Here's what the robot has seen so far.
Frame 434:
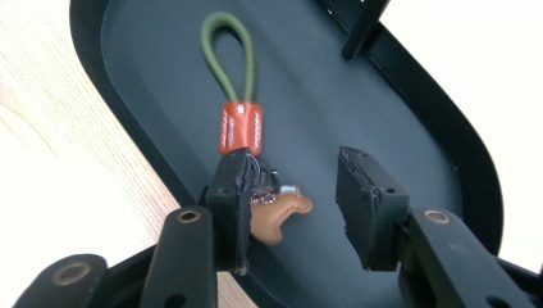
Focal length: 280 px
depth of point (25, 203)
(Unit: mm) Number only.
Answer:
177
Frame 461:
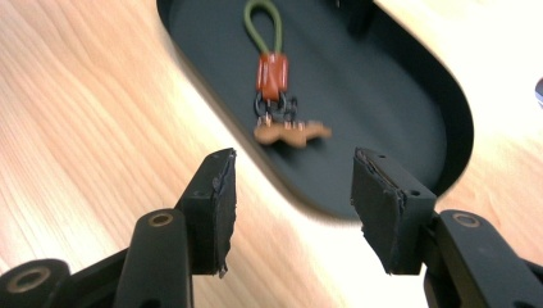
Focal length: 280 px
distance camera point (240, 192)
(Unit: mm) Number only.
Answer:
214
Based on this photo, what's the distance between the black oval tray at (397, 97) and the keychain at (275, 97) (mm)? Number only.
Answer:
104
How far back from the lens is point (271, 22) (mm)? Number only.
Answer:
260
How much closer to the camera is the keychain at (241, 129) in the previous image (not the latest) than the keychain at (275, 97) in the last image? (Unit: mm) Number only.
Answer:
60
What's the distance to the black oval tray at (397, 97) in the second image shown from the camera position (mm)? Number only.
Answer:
237
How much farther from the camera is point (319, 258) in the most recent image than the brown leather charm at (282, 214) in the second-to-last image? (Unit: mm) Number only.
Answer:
33
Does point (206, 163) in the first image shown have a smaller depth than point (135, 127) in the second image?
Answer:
yes
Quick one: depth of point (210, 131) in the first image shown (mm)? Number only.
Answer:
184
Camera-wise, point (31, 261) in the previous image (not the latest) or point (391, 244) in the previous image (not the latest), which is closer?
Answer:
point (391, 244) in the previous image (not the latest)
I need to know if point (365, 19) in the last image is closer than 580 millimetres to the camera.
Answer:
yes
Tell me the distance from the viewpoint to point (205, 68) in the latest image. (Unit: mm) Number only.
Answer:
246
